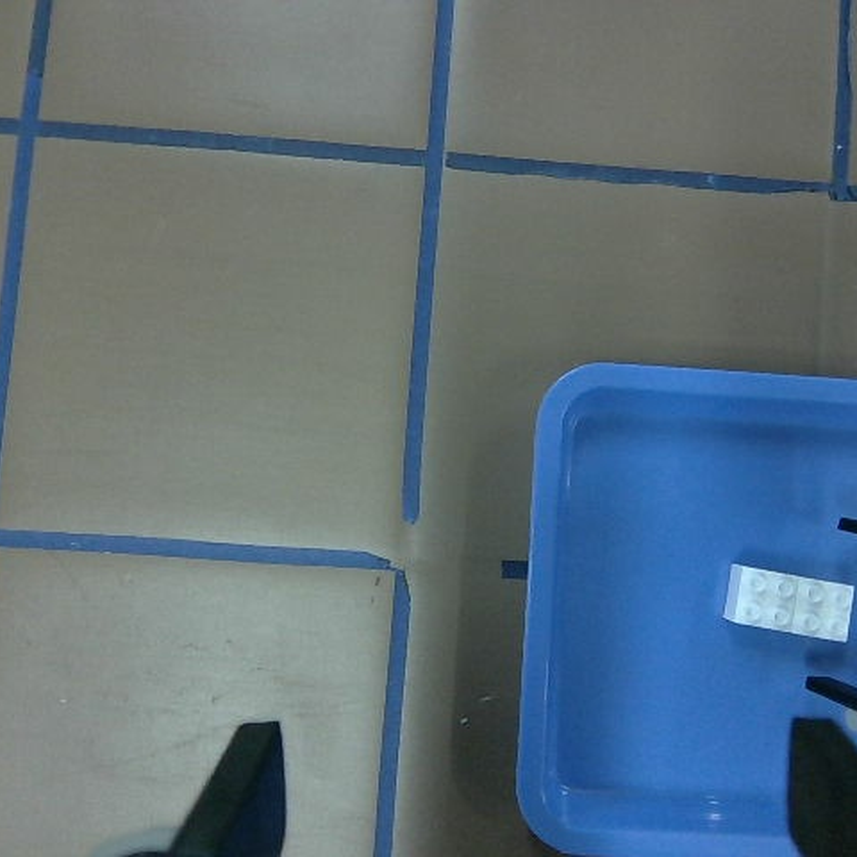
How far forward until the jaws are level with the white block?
About 30.1 cm.

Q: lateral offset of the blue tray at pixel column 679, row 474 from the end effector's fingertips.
Right by 10.4 cm.

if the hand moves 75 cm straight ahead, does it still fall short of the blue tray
No.

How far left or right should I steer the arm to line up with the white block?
Right by 14.9 cm.

